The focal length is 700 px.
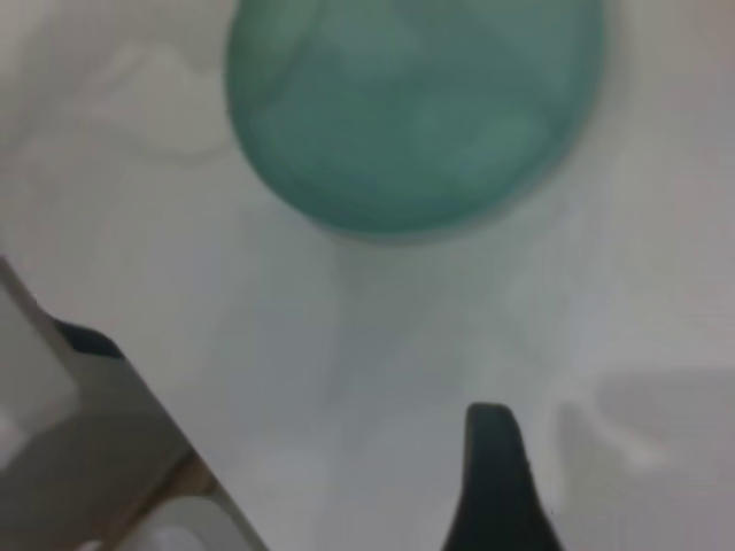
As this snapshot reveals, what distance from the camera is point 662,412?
1.009 feet

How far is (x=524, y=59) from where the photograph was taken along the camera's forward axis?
361 millimetres

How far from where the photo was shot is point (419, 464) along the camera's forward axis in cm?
33.7

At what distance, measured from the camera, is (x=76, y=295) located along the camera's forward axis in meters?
0.427

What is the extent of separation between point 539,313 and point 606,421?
0.057m

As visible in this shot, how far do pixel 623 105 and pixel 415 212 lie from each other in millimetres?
113

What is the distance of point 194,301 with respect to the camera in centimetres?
39.9

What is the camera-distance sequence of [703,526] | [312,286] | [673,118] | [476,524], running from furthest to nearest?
[312,286] > [673,118] > [703,526] > [476,524]

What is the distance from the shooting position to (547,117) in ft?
1.151

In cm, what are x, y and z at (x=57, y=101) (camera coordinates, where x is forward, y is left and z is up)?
(46.4, 20.0, 11.9)

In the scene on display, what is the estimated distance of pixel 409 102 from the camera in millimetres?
378

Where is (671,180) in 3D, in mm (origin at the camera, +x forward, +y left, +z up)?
(327, -144, 47)

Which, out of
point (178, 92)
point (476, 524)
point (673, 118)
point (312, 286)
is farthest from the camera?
point (178, 92)

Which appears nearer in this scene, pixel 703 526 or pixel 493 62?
pixel 703 526

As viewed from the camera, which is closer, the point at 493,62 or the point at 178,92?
the point at 493,62

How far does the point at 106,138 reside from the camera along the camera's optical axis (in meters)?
0.445

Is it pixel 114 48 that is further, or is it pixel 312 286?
pixel 114 48

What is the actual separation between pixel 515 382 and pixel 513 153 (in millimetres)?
115

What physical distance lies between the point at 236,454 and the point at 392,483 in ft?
0.286

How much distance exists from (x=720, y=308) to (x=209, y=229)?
0.267 m

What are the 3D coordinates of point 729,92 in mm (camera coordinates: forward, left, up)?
(327, -171, 88)

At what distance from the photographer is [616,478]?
1.009 ft

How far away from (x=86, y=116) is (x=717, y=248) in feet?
1.229
